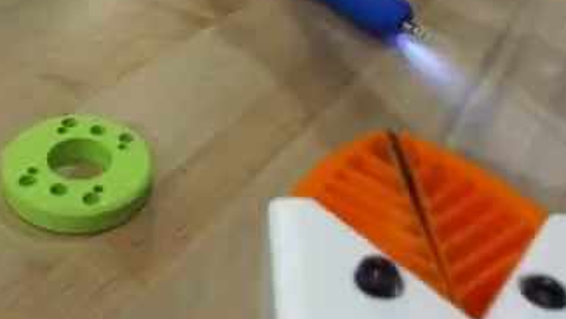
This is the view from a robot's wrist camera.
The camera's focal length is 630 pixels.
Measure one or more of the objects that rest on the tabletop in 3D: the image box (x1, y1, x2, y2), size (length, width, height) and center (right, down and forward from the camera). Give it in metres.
1. green round disc: [0, 115, 152, 234], [0.086, 0.083, 0.021], [-0.123, 0.011, 0.377] m

